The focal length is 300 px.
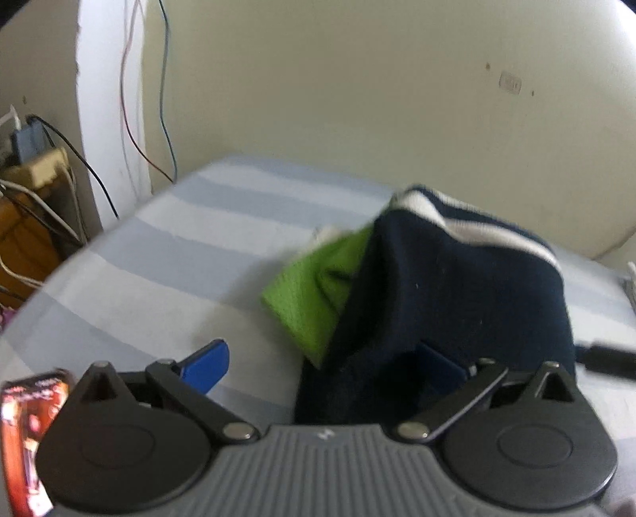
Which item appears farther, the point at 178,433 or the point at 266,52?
the point at 266,52

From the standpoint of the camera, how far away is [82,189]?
13.42 inches

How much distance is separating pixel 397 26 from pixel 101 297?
44.6cm

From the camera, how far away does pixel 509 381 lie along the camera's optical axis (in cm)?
8.1

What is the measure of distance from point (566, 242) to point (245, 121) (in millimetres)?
572

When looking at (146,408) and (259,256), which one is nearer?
(146,408)

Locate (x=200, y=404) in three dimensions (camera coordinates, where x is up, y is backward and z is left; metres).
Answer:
(-0.036, -0.069, 0.034)

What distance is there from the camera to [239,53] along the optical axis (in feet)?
1.07

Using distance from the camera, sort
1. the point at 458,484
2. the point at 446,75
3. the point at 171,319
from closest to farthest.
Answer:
the point at 458,484 < the point at 171,319 < the point at 446,75

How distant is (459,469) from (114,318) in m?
0.24

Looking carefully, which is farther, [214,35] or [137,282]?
[214,35]

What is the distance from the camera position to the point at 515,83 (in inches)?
10.70

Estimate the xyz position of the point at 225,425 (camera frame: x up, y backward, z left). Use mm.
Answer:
(-38, -62, 24)

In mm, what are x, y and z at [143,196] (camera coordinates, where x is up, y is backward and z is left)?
(145, -475, 347)

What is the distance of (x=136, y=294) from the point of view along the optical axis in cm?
20.6

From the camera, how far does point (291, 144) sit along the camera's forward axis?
1.336 ft

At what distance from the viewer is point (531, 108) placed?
28.5 centimetres

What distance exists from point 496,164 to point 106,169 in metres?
0.61

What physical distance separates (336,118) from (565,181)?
1.219 feet

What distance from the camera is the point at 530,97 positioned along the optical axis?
0.28 m

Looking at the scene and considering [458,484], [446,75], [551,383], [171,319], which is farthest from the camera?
[446,75]

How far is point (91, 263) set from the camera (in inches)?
8.75

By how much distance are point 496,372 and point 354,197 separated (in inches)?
12.37
